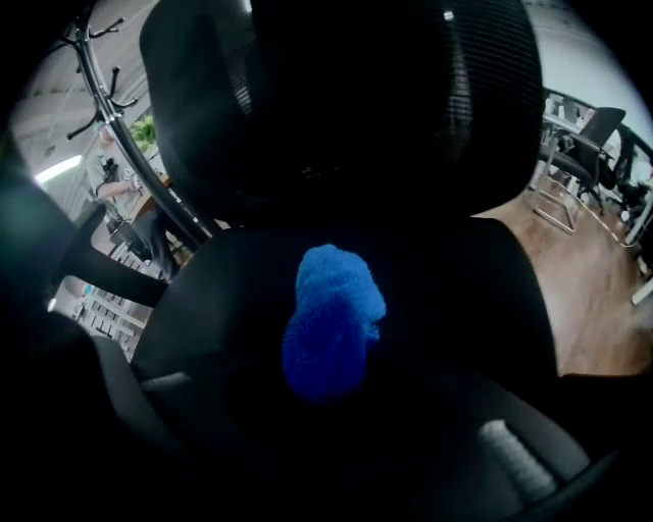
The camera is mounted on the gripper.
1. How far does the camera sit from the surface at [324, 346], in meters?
0.071 meters
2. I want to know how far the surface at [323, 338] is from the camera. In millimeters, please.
72 millimeters
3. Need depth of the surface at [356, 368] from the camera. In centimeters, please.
7.0 centimeters
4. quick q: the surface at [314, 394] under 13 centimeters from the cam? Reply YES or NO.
YES
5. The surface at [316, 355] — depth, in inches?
2.7 inches
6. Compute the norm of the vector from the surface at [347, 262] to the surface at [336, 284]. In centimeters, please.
1.7 centimeters
